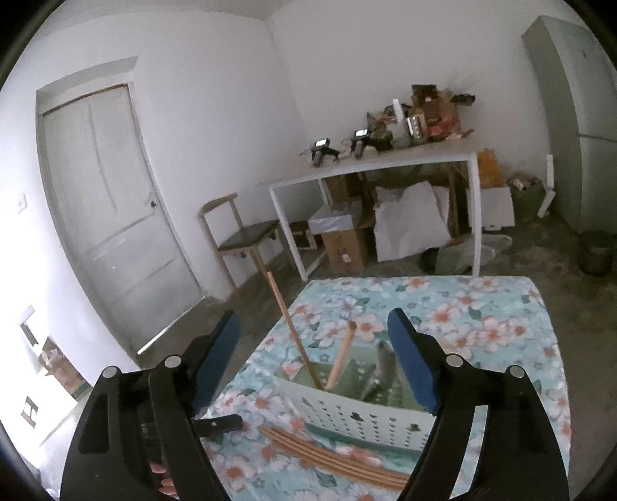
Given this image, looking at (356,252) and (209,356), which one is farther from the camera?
(356,252)

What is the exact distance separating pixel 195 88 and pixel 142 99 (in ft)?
1.612

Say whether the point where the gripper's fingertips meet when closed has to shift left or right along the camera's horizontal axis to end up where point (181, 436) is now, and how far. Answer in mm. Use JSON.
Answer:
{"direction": "left", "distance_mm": 38}

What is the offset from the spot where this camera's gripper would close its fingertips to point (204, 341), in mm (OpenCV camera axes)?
(-47, 0, -44)

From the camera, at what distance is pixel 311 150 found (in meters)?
1.258

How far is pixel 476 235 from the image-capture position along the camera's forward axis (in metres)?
0.861

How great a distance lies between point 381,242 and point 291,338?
1173 mm

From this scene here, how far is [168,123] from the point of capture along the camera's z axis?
1.368 meters

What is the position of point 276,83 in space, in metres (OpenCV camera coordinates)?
(-0.424, -1.857, 2.082)

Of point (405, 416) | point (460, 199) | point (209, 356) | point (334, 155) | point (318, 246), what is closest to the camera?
point (209, 356)

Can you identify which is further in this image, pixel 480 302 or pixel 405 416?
pixel 480 302

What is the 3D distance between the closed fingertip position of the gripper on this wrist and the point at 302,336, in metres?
0.359

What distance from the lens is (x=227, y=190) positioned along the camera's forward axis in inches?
71.19

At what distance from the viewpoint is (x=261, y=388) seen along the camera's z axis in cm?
35.7

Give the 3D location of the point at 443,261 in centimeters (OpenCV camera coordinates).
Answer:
(74.0, 4.4, 122.2)

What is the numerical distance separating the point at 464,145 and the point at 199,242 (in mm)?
1831

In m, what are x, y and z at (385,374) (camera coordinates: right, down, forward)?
(0.063, 0.107, 0.183)

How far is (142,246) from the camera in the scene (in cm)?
141.7

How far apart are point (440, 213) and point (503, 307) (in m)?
1.264

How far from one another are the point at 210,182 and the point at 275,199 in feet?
2.235

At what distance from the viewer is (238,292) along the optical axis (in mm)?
1762

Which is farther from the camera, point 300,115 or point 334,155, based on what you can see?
point 300,115

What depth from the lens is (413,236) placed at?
1.478 meters

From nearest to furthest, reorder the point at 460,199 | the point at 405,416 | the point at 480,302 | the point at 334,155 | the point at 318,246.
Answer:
1. the point at 405,416
2. the point at 480,302
3. the point at 334,155
4. the point at 460,199
5. the point at 318,246

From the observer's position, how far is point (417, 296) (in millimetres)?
440

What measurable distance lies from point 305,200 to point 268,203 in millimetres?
489

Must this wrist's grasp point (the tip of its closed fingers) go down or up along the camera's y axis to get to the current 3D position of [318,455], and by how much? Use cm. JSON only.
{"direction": "down", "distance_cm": 23.0}
